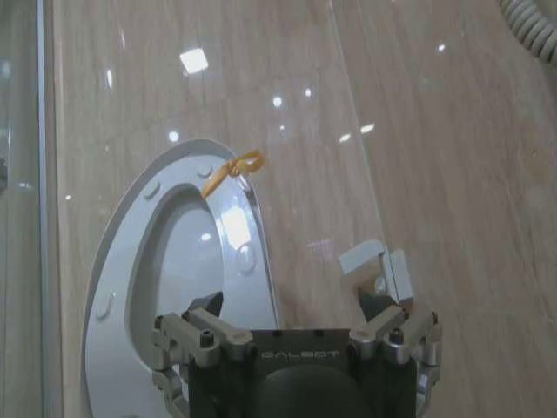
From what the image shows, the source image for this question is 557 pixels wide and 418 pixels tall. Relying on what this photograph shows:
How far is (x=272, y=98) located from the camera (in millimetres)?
931

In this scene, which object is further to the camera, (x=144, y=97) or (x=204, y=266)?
(x=144, y=97)

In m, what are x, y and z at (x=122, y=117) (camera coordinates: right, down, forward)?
(-0.570, -0.257, 0.996)

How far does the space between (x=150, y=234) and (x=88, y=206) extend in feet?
1.67

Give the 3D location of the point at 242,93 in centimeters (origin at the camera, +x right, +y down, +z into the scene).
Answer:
(-13.5, -30.5, 94.9)

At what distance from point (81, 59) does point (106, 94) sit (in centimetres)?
16.9

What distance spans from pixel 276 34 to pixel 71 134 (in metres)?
0.79

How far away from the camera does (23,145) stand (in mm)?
984

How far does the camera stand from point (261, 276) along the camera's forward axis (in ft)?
1.62

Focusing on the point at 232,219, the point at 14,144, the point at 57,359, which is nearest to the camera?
the point at 232,219

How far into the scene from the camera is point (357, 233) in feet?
2.72

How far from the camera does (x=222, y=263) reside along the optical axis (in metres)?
0.58

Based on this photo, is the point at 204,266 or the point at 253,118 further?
the point at 253,118

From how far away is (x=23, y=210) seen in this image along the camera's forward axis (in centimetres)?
94.6

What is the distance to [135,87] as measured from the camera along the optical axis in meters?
1.01

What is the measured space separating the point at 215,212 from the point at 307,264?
0.35 metres

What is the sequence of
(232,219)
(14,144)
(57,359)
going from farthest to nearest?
(14,144)
(57,359)
(232,219)

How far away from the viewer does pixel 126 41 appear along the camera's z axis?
3.422ft

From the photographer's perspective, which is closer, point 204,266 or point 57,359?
point 204,266

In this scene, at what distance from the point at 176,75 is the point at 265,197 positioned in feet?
1.55

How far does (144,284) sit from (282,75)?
0.64 m

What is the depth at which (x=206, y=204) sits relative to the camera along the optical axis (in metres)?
0.62

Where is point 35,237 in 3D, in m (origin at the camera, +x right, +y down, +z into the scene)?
(-0.815, 0.056, 0.918)
